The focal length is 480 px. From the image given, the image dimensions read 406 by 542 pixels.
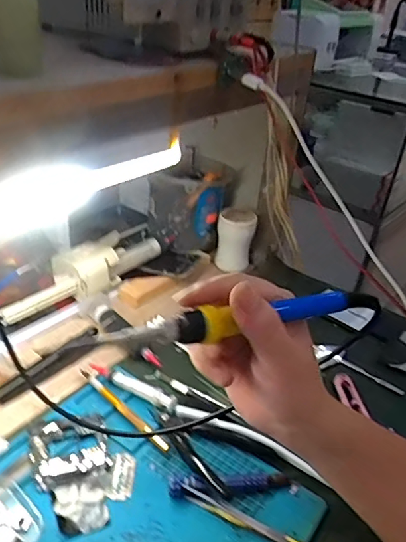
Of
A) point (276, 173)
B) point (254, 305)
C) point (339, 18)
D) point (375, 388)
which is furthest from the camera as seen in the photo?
point (339, 18)

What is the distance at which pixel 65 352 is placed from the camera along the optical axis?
52.1 centimetres

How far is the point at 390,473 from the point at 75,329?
0.374m

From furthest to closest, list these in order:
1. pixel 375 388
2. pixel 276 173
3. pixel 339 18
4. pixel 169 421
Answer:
pixel 339 18
pixel 276 173
pixel 375 388
pixel 169 421

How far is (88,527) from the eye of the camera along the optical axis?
0.372m

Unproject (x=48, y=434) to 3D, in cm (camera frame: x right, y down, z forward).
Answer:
(-14.0, 14.8, 43.2)

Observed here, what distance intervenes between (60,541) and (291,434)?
19.5cm

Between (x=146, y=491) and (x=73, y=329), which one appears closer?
(x=146, y=491)

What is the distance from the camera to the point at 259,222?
71.8 centimetres

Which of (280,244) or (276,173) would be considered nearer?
(276,173)

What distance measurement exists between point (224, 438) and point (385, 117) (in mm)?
967

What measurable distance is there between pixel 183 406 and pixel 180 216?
12.20 inches

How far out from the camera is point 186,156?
748 millimetres

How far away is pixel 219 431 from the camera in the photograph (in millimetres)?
454

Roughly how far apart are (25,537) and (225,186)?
0.497 m

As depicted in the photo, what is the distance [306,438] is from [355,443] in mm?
35

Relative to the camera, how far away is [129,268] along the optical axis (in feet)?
2.056

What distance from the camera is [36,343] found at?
552 mm

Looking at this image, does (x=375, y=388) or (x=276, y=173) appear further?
(x=276, y=173)

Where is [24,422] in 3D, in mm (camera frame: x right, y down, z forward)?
(-169, 144, 453)

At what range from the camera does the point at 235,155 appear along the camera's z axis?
2.554 feet

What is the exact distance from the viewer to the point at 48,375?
1.645 ft

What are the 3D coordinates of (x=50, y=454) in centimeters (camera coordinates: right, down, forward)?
(-13.3, 16.0, 41.8)
